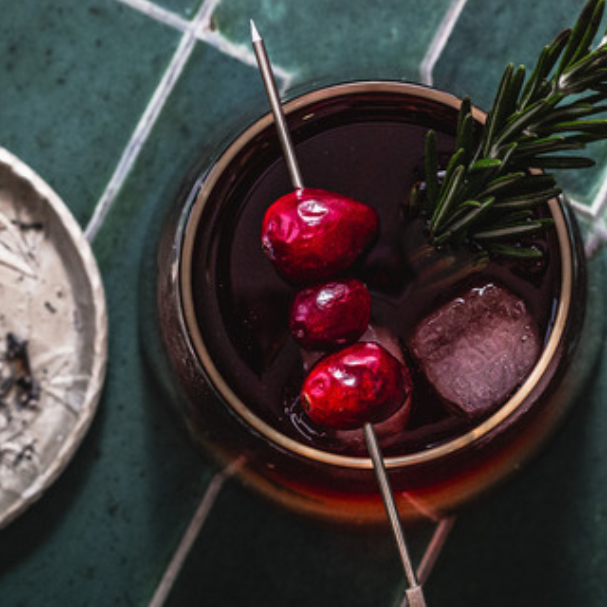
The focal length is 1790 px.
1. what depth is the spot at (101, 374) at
around 0.410 m
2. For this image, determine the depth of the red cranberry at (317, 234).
around 0.325 m
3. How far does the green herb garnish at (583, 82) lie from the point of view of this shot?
around 0.334 m
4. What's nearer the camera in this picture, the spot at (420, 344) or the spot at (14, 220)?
the spot at (420, 344)
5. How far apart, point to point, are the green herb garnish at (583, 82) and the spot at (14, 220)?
around 0.154 m
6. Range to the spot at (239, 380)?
around 0.342 m
